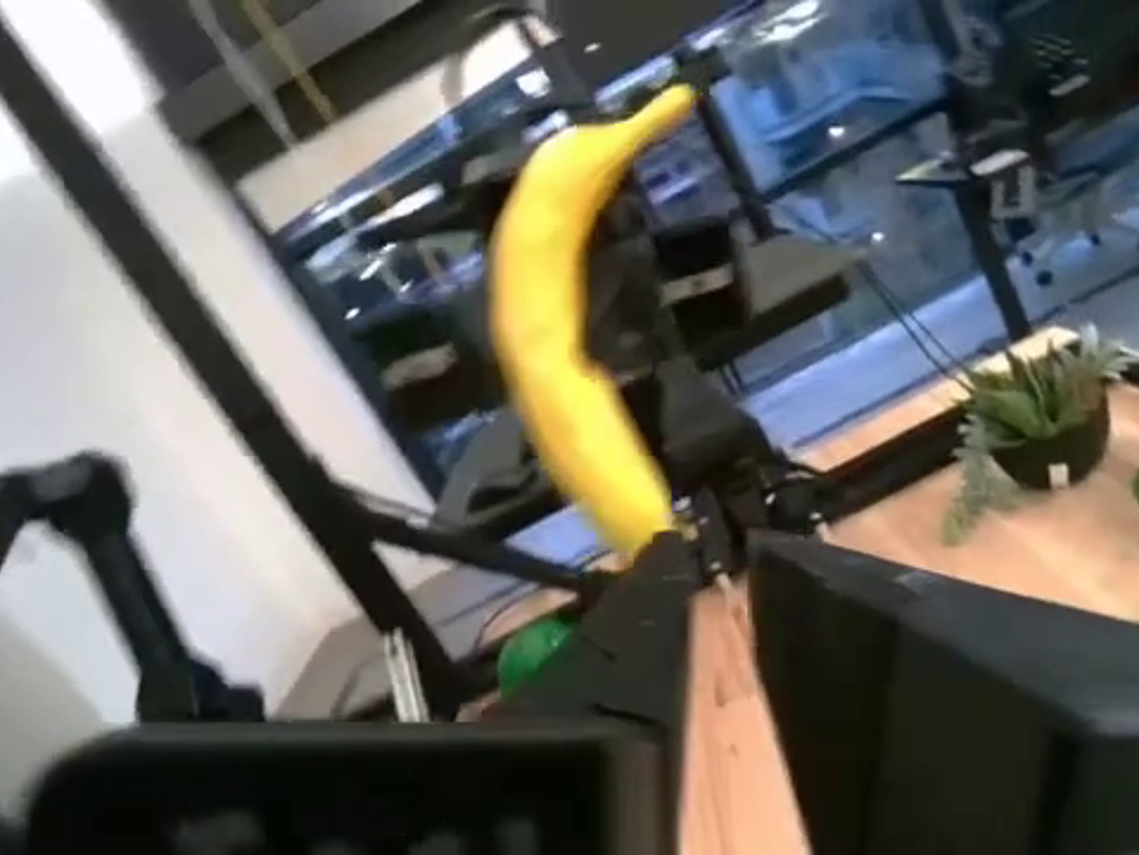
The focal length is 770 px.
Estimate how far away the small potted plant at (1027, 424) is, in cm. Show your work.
Real size ≈ 10.5 cm
Opposite edges: (1000, 368), (1058, 488)
Size in pixels = sqrt((1058 - 1000)^2 + (488 - 368)^2) = 133 px
Distance = focal length * real size / size in pixels = 770 * 10.5 / 133 = 60.8 cm
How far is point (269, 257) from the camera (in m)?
3.63
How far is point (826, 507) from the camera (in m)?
0.75
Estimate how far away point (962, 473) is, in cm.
71.0
